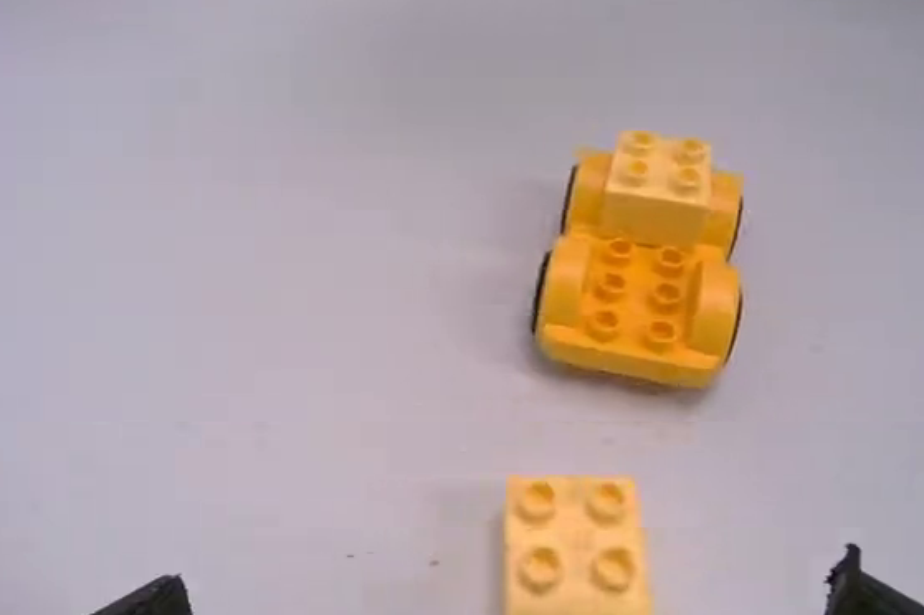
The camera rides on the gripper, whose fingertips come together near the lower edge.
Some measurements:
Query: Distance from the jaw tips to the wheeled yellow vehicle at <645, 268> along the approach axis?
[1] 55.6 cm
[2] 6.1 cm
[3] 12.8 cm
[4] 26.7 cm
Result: [3] 12.8 cm
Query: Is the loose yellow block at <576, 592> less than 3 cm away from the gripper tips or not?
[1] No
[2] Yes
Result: [1] No
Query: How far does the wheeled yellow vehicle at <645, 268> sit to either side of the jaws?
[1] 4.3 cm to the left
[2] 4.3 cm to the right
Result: [2] 4.3 cm to the right
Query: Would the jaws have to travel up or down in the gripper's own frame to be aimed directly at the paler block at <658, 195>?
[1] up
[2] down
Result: [1] up
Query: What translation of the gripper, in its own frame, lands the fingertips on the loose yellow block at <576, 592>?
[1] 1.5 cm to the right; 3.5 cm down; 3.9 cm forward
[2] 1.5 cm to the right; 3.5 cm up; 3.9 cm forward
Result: [1] 1.5 cm to the right; 3.5 cm down; 3.9 cm forward
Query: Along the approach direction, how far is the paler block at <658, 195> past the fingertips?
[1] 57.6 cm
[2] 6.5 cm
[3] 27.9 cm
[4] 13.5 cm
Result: [4] 13.5 cm
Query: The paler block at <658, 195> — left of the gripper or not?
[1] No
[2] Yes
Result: [1] No
